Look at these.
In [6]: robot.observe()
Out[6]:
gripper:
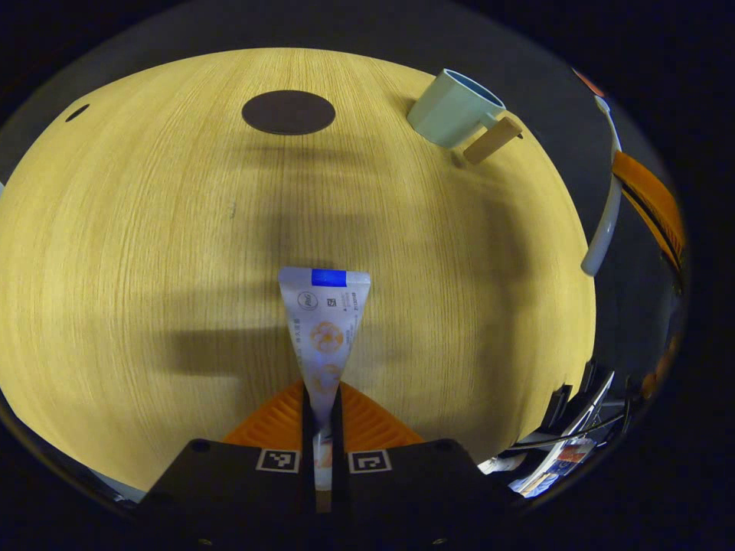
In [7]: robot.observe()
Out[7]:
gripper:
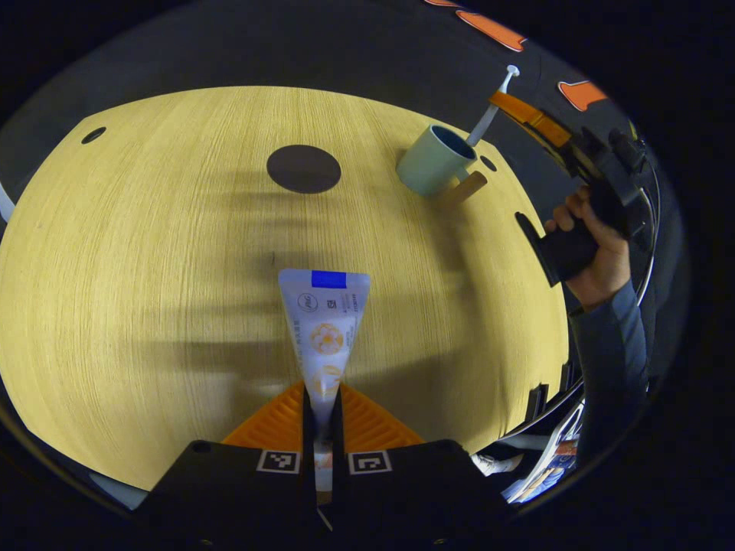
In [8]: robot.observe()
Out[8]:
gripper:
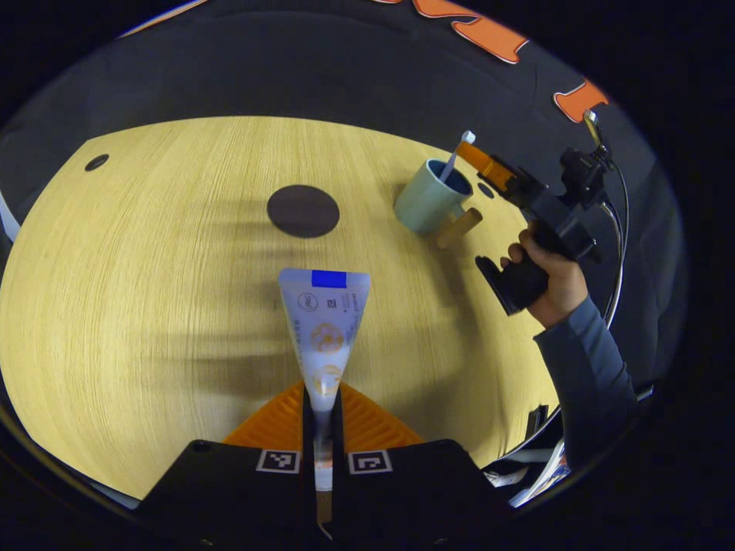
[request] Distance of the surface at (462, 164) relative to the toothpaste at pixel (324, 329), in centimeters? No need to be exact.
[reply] Approx. 70 cm.
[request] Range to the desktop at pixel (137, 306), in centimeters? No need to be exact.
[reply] Approx. 17 cm.
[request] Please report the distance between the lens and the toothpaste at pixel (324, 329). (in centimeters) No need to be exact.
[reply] Approx. 12 cm.
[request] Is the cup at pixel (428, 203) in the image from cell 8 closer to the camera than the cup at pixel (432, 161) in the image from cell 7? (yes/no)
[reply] No.
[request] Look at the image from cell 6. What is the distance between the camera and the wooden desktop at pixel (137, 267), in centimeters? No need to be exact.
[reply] Approx. 11 cm.
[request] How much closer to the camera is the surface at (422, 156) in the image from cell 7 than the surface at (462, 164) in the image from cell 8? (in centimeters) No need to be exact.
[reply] 33 cm.
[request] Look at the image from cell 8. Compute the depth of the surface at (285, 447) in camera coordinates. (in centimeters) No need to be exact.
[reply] Approx. 7 cm.
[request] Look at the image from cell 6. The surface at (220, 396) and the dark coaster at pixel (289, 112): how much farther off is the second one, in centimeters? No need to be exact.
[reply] Approx. 6 cm.
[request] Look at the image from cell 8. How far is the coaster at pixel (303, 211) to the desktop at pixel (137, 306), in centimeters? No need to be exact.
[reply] Approx. 25 cm.
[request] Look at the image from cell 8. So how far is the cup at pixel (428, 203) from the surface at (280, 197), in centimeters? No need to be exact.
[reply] Approx. 21 cm.
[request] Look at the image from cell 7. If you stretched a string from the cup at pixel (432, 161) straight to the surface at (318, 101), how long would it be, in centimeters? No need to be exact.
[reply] Approx. 26 cm.
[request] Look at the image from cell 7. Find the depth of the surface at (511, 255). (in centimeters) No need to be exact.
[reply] Approx. 38 cm.
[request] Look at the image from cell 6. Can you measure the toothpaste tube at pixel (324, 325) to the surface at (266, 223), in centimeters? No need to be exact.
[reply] Approx. 9 cm.
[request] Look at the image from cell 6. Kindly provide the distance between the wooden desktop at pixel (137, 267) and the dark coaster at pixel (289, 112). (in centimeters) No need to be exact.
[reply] Approx. 20 cm.
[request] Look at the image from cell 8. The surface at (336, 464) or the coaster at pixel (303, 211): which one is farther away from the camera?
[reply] The coaster at pixel (303, 211).
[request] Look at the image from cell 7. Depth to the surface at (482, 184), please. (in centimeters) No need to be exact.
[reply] Approx. 26 cm.
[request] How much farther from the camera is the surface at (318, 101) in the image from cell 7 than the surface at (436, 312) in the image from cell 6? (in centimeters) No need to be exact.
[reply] 15 cm.
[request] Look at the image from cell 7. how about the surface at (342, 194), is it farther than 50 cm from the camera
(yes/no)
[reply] No.
